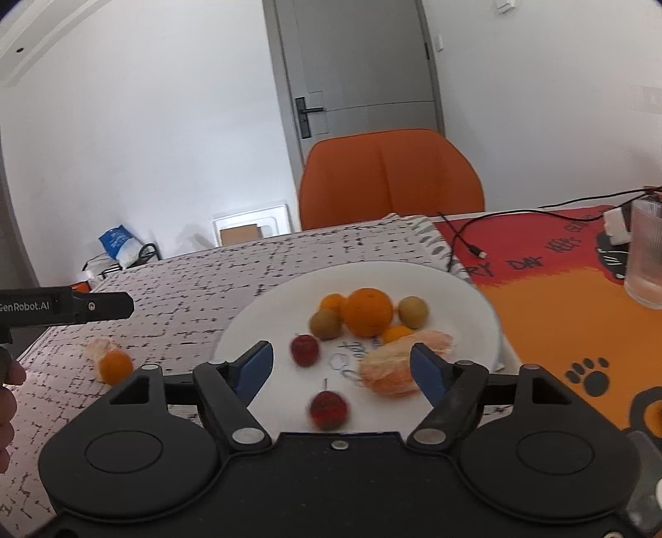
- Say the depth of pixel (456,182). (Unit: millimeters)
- 723 millimeters
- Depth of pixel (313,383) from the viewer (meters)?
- 0.215 meters
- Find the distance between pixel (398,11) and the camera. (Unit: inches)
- 48.7 inches
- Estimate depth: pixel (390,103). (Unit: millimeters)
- 1486 millimeters
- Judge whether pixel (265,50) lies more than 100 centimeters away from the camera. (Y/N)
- Y
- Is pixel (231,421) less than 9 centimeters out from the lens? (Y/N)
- Y
